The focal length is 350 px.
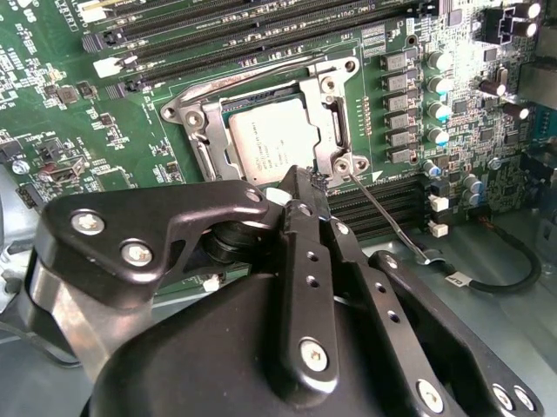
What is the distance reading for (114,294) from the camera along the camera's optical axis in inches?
2.67

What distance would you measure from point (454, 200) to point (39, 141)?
245mm

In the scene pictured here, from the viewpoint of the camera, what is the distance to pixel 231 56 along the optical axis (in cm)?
16.4

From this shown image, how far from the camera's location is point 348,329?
0.084m

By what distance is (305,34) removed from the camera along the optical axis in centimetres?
16.2

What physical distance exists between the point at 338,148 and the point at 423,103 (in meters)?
0.052

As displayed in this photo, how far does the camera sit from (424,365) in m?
0.072

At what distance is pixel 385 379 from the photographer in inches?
2.80

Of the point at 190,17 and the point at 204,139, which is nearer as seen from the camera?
the point at 190,17

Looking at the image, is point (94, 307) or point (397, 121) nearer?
point (94, 307)

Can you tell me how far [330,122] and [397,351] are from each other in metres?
0.131

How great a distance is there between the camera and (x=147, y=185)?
19.7cm

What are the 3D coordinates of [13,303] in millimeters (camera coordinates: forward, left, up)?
(237, 184, -68)

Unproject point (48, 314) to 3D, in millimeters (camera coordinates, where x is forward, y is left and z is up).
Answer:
(72, 48, -23)

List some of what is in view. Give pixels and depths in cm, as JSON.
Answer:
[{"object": "cpu cover", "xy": [330, 114], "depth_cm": 17.8}]

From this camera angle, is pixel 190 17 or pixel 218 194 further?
pixel 190 17

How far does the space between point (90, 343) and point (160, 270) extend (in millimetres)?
18

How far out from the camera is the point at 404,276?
0.112m
